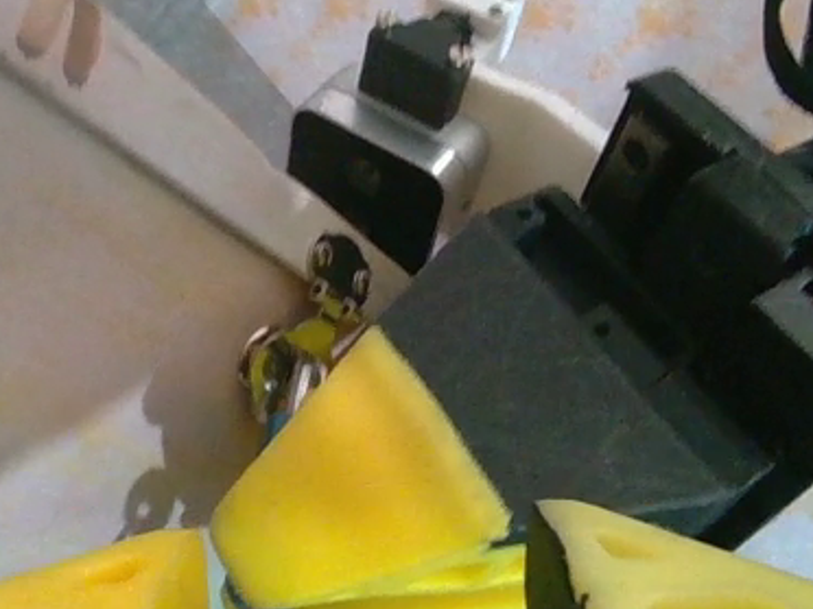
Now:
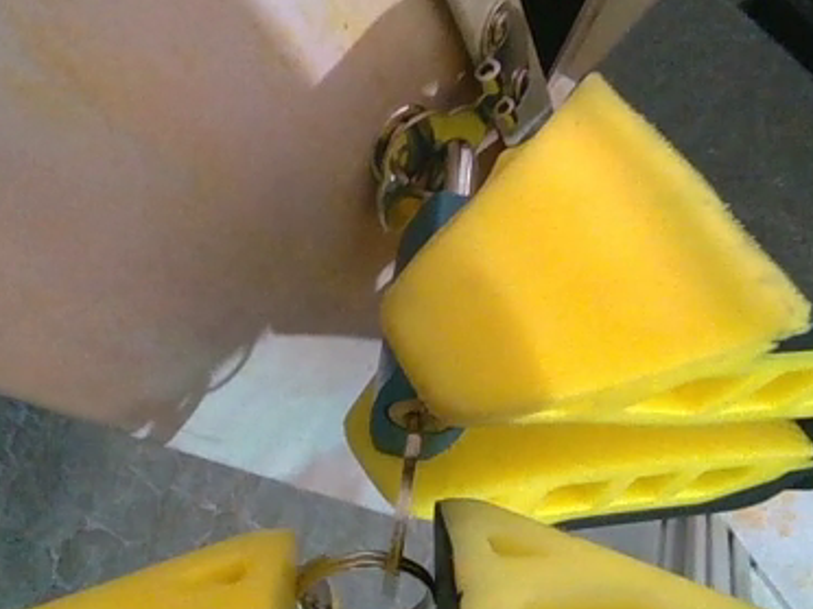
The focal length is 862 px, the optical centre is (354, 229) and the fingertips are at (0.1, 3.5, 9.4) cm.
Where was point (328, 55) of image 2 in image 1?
[175, 321]
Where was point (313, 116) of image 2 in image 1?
[175, 362]
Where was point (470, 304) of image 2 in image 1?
[271, 520]
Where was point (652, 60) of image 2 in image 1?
[425, 308]
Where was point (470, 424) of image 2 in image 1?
[280, 608]
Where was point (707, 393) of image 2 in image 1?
[469, 572]
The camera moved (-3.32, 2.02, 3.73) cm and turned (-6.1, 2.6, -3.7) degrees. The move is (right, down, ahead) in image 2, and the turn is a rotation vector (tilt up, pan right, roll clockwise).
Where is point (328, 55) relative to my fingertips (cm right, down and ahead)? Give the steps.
Match in image 1: (175, 321)
Lens distortion: small
Corrected for the turn = (175, 321) rotated by (6.1, -2.6, 3.7) degrees = (132, 216)
Disparity in x = 132 - 328 = -196 px
Pixels from centre = 132 - 354 = -222 px
Depth = (focal length × move right - pixels from centre × move ahead) / disparity = (862 × (-3.32) - (-222) × 3.73) / (-196) = (-2861.84 - (-828.06)) / (-196) = -2033.78 / (-196) = 10.4 cm
Right of the camera = (x - centre x) × depth / focal length = (328 - 354) × 10.4 / 862 = -0.3 cm
Down from the camera = (y - centre y) × depth / focal length = (55 - 229) × 10.4 / 862 = -2.1 cm
Offset = (right, down, depth) - fingertips = (-0.3, -2.1, 10.4) - (0.1, 3.5, 9.4) = (-0.4, -5.6, 1.0) cm
Between the fingers? no
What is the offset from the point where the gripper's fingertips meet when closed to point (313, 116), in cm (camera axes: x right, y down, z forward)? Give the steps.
Match in image 1: (175, 362)
Lens distortion: small
Corrected for the turn = (175, 362) rotated by (6.1, -2.6, 3.7) degrees = (130, 257)
Disparity in x = 130 - 313 = -183 px
Pixels from centre = 130 - 354 = -224 px
Depth = (focal length × move right - pixels from centre × move ahead) / disparity = (862 × (-3.32) - (-224) × 3.73) / (-183) = (-2861.84 - (-835.52)) / (-183) = -2026.32 / (-183) = 11.1 cm
Right of the camera = (x - centre x) × depth / focal length = (313 - 354) × 11.1 / 862 = -0.5 cm
Down from the camera = (y - centre y) × depth / focal length = (116 - 229) × 11.1 / 862 = -1.5 cm
Offset = (right, down, depth) - fingertips = (-0.5, -1.5, 11.1) - (0.1, 3.5, 9.4) = (-0.6, -5.0, 1.7) cm
Between the fingers? no
